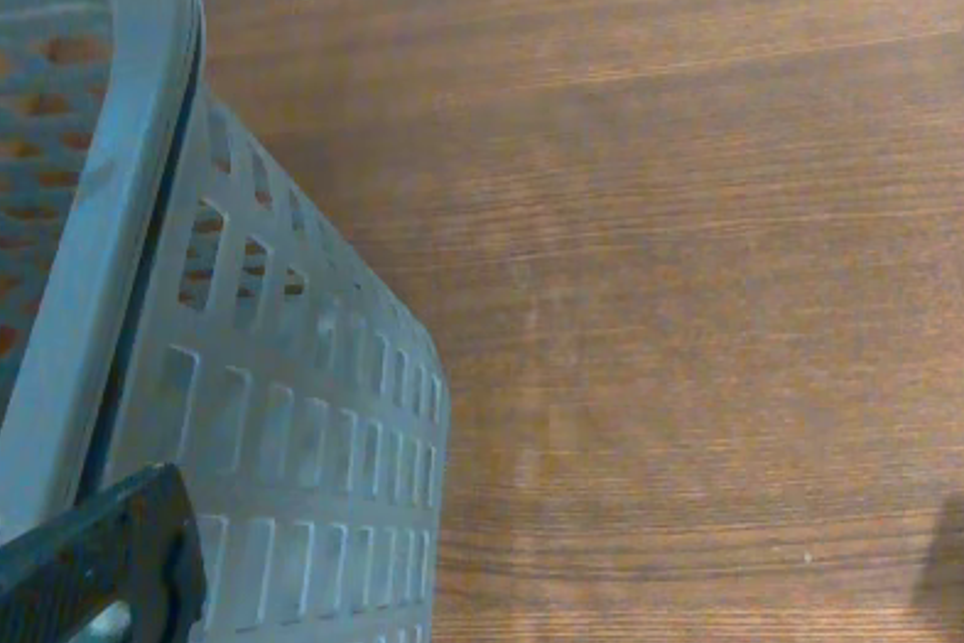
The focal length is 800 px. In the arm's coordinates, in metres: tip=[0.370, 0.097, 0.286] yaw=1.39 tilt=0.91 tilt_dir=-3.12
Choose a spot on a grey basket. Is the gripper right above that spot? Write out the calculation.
Grey basket: at (25, 146)
Where the gripper would land: (746, 564)
Offset right in the image ≈ -0.255 m
Offset up in the image ≈ 0.143 m
Image right, in the arm's axes = (cos(yaw), sin(yaw)) = (cos(1.39), sin(1.39)) = (0.180, 0.984)
Image up, in the arm's axes = (-sin(yaw), cos(yaw)) = (-0.984, 0.180)
Move = offset right × image right + offset up × image up = -0.255 × (0.180, 0.984) + 0.143 × (-0.984, 0.180) = (-0.187, -0.225) m
New position = tip + move = (0.370, 0.097) + (-0.187, -0.225) = (0.183, -0.128) m
Distance to move = √((-0.187)² + (-0.225)²) = 0.293 m
Lined up (within 0.02 m)? 0.293 ≥ 0.02, so no
